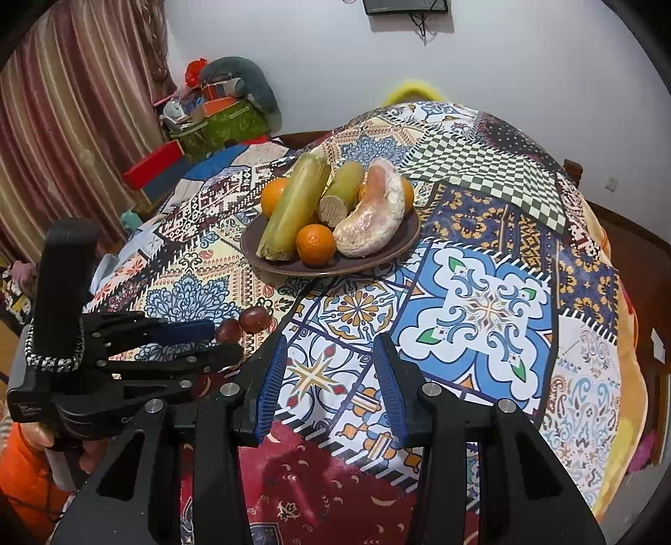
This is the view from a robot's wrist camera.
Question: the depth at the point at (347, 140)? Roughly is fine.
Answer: About 43 cm

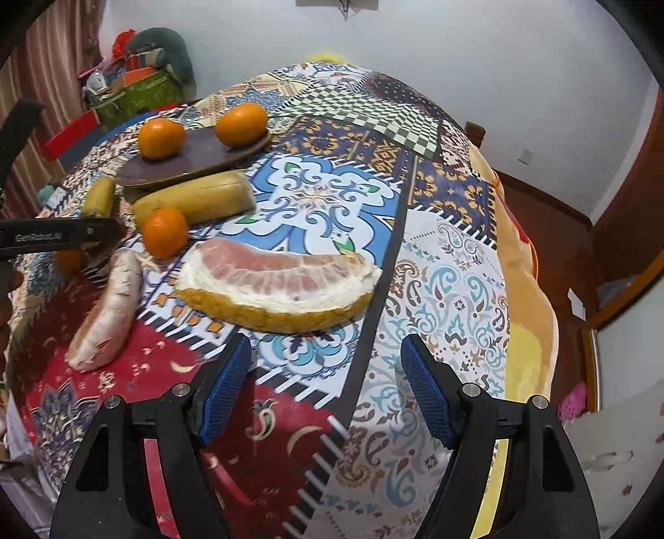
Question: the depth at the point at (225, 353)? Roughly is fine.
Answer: About 9 cm

